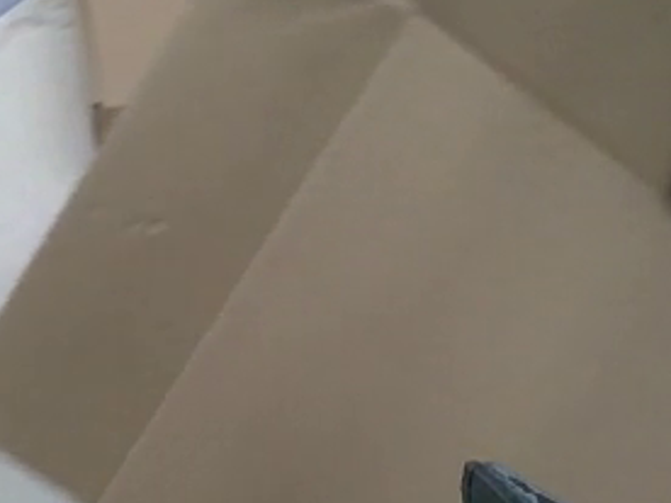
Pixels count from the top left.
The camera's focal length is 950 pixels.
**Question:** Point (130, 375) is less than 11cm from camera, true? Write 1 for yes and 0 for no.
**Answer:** 0

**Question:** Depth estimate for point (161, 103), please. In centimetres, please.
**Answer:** 26.1cm.

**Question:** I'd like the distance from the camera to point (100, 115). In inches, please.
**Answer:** 19.9in.

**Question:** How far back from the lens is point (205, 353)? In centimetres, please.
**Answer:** 27.4cm.

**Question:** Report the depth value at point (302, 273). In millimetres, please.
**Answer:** 282mm.

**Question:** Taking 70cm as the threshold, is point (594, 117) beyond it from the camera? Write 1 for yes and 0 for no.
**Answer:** 0

